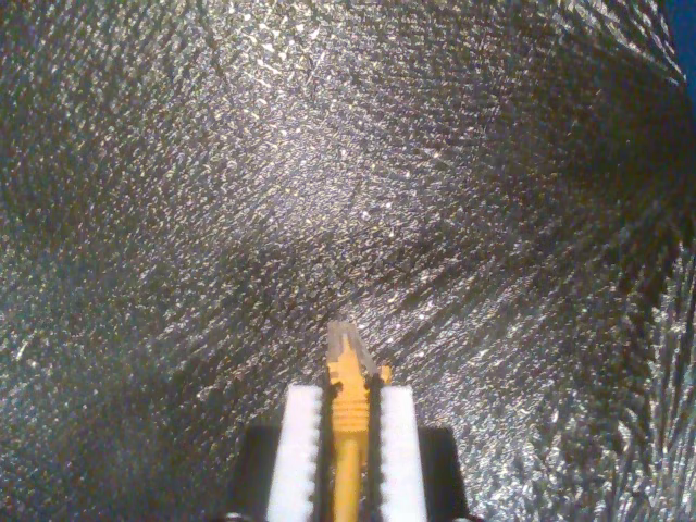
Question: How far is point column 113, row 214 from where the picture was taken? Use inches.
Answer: around 14.0 in

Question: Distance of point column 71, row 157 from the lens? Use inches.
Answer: around 14.1 in

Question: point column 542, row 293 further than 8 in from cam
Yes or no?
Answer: yes

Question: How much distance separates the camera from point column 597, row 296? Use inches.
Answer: around 14.2 in

